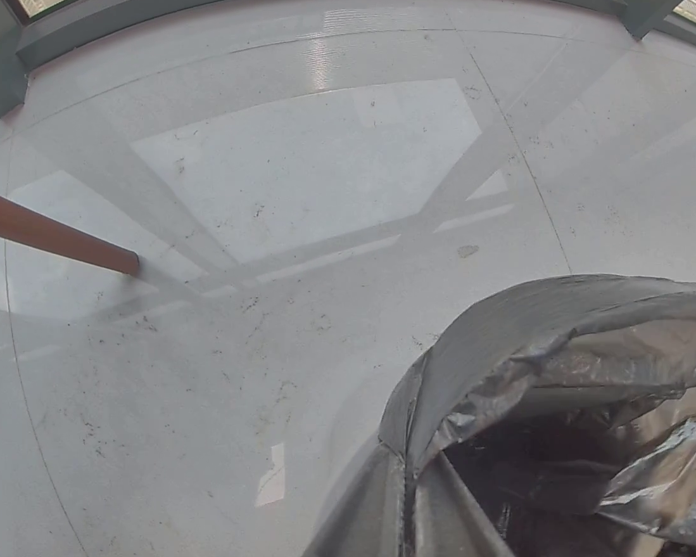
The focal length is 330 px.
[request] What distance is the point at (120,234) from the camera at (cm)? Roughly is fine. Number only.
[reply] 39
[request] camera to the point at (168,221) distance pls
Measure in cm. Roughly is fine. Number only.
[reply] 40
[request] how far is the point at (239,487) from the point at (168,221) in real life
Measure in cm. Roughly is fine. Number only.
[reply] 34
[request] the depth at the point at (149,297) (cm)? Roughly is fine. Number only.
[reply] 38
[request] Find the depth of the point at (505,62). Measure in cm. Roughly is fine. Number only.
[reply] 52
